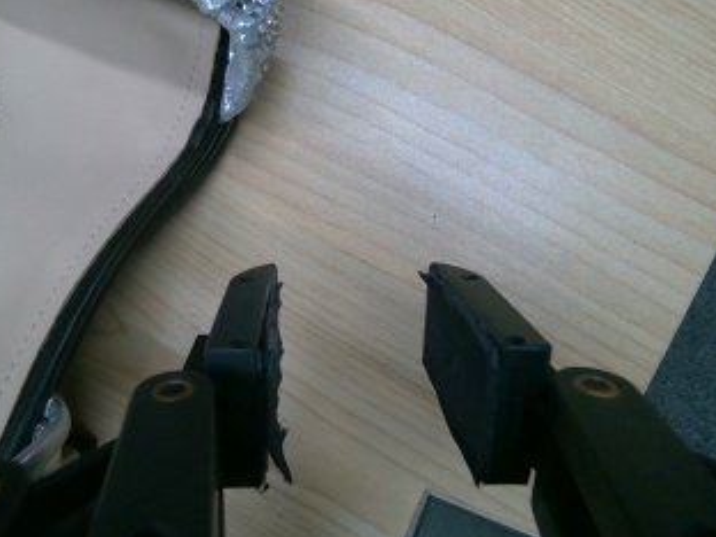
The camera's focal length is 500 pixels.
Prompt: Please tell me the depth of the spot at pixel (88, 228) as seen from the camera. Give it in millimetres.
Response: Approximately 116 millimetres.

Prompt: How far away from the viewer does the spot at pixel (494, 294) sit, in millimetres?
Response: The camera is 91 millimetres from the spot at pixel (494, 294).

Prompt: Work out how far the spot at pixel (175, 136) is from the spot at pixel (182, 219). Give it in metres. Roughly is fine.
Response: Best guess: 0.03 metres.

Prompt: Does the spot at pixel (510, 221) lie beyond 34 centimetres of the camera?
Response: no

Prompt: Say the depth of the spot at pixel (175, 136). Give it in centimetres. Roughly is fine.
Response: Depth: 13 centimetres.

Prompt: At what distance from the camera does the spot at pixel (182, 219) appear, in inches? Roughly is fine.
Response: 6 inches or so.

